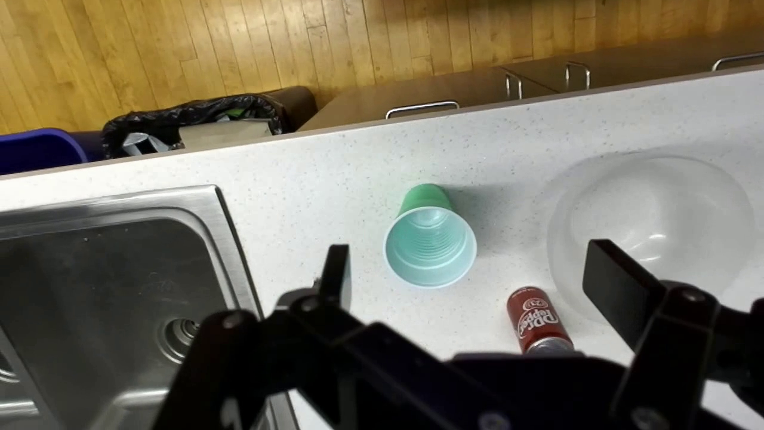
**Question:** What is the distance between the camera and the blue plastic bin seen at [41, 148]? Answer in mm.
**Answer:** 952 millimeters.

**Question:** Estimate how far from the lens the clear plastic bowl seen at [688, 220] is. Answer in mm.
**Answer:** 519 millimeters.

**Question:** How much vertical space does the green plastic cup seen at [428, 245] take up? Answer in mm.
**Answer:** 116 millimeters.

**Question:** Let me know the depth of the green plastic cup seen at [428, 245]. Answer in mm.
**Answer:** 502 millimeters.

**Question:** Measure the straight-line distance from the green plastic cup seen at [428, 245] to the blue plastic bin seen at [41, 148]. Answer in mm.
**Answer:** 935 millimeters.

